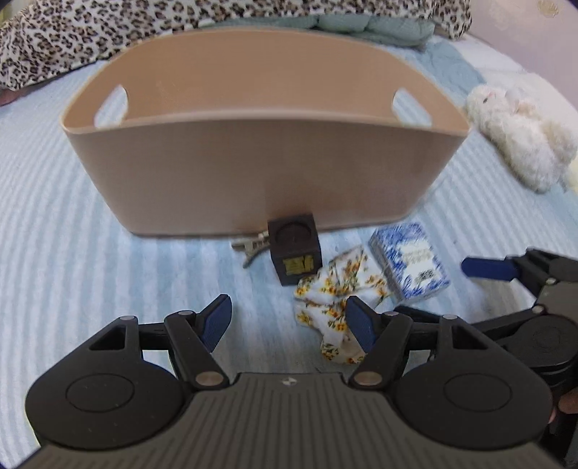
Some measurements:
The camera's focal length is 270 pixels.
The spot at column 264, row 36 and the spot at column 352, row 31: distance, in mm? 560 mm.
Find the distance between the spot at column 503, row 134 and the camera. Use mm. 306 mm.
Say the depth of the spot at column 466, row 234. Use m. 0.243 m.
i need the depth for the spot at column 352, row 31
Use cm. 60.4 cm.
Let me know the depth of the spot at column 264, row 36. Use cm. 24.0 cm.
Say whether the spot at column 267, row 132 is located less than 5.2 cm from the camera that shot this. Nope.
